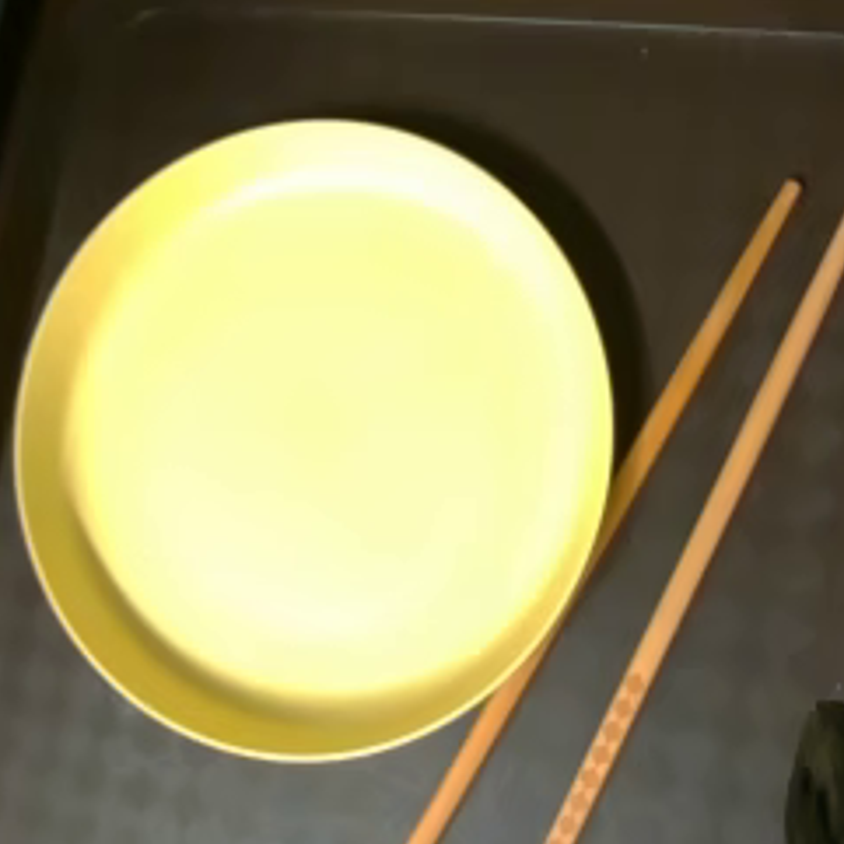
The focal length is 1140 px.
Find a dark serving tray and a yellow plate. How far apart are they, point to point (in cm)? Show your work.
Dark serving tray: pixel (642, 89), depth: about 32.9 cm
Yellow plate: pixel (316, 386), depth: about 34.7 cm
Offset in the image plane: about 12.8 cm
Depth offset = 34.7 - 32.9 = 1.8 cm
Straight-line distance = sqrt(offset in the image plane^2 + depth offset^2) = sqrt(12.8^2 + 1.8^2) = 12.9 cm
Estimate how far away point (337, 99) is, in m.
0.360
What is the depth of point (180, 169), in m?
0.356
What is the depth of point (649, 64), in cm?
32.9
